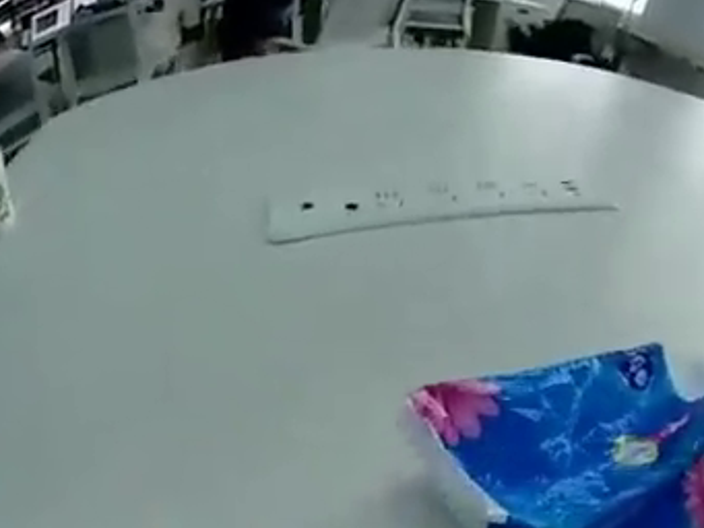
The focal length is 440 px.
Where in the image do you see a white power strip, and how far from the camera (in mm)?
(436, 207), 328 mm

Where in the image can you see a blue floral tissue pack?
[581,454]

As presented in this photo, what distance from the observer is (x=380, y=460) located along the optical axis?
0.176 meters

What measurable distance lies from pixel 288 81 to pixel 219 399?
521 millimetres

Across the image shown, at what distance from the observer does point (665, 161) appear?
450 mm

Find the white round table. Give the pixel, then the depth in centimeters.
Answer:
(188,392), 20.9 centimeters

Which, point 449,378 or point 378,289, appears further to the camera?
point 378,289

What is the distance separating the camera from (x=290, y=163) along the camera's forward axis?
0.390 metres

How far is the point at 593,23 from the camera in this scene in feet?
6.941

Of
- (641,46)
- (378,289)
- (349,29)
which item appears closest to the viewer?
(378,289)

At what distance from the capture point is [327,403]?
201mm

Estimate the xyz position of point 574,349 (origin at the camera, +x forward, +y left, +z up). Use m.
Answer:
(0.218, -0.124, -0.046)

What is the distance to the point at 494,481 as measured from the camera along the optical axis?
0.371 ft

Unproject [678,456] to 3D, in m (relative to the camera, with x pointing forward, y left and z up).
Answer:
(0.113, -0.115, -0.066)

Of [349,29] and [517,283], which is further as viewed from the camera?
[349,29]

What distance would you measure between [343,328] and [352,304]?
0.019m

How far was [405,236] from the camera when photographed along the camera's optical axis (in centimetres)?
29.9

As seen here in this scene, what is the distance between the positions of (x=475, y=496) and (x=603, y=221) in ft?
0.976

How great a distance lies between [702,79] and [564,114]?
1.829 meters

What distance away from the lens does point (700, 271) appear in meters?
0.279
